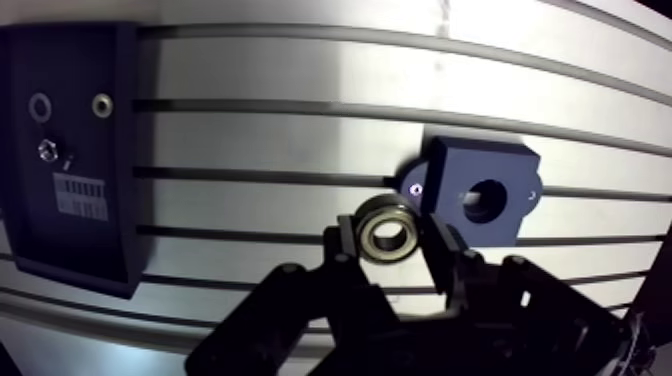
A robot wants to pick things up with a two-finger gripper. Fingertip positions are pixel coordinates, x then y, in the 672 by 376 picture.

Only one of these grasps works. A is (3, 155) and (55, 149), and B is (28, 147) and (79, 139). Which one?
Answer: B

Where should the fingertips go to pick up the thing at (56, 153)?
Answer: [[25, 149], [84, 142]]

